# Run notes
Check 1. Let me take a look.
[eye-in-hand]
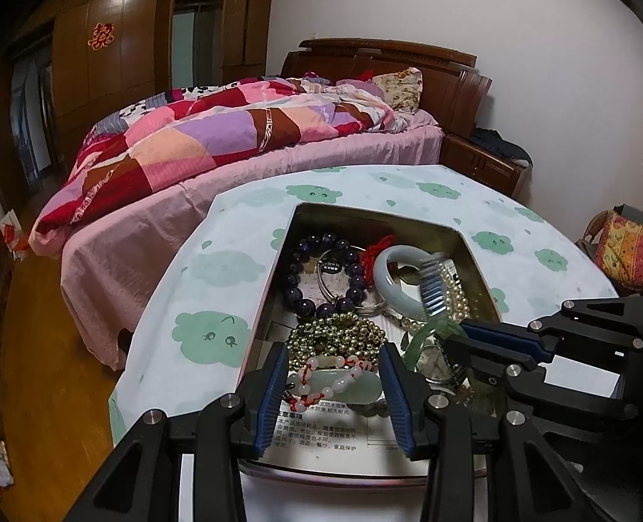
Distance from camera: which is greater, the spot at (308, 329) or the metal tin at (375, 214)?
Between the spot at (308, 329) and the metal tin at (375, 214), the greater distance from the camera belongs to the metal tin at (375, 214).
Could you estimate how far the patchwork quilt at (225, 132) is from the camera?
The patchwork quilt at (225, 132) has a depth from the camera of 729 mm.
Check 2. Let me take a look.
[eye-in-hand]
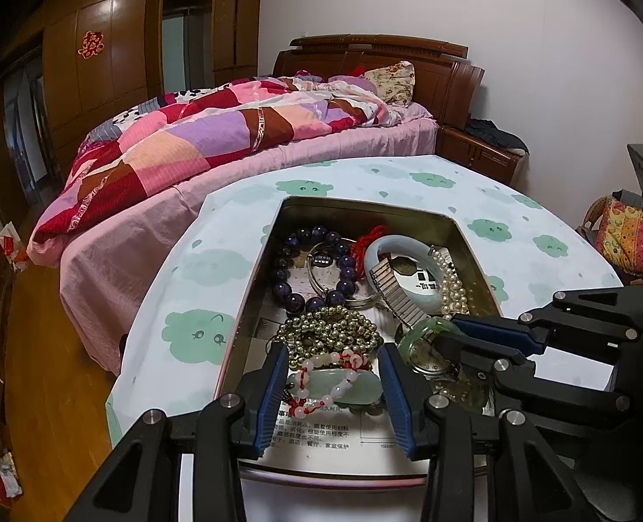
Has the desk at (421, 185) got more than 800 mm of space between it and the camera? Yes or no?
No.
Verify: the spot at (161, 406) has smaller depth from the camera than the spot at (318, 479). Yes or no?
No.
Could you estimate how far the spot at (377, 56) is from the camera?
The distance between the camera and the spot at (377, 56) comes out to 1556 mm.
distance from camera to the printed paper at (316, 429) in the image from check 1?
Judging by eye, the printed paper at (316, 429) in the image from check 1 is 123 mm from the camera.
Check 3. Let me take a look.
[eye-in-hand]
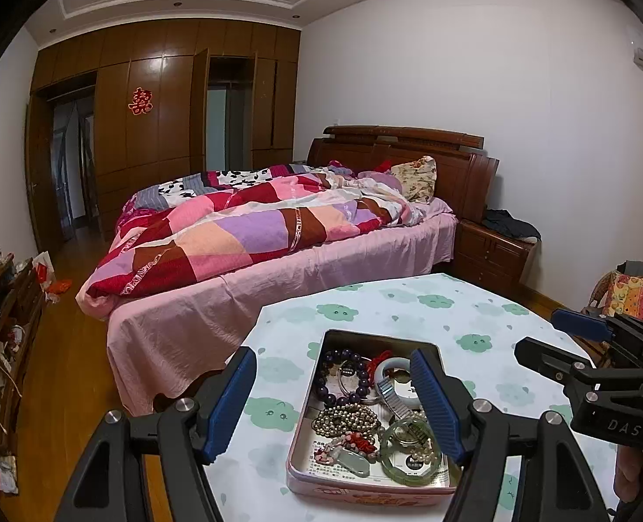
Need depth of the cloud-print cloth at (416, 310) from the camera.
The depth of the cloud-print cloth at (416, 310) is 442 mm.
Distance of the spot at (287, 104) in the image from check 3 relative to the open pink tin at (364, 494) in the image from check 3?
Between the open pink tin at (364, 494) in the image from check 3 and the spot at (287, 104) in the image from check 3, the distance is 3868 mm.
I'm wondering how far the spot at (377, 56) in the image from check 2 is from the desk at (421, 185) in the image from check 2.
The 3D distance between the desk at (421, 185) in the image from check 2 and the spot at (377, 56) in the image from check 2 comes to 1897 mm.
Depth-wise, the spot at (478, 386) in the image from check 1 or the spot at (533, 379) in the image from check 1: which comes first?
Comparing the spot at (478, 386) in the image from check 1 and the spot at (533, 379) in the image from check 1, the smaller distance from the camera belongs to the spot at (533, 379) in the image from check 1.
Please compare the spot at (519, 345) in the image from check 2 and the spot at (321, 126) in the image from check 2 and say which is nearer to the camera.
Of the two, the spot at (519, 345) in the image from check 2 and the spot at (321, 126) in the image from check 2, the one nearest the camera is the spot at (519, 345) in the image from check 2.
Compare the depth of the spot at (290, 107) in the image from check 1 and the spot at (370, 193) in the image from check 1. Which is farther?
Of the spot at (290, 107) in the image from check 1 and the spot at (370, 193) in the image from check 1, the more remote from the camera is the spot at (290, 107) in the image from check 1.
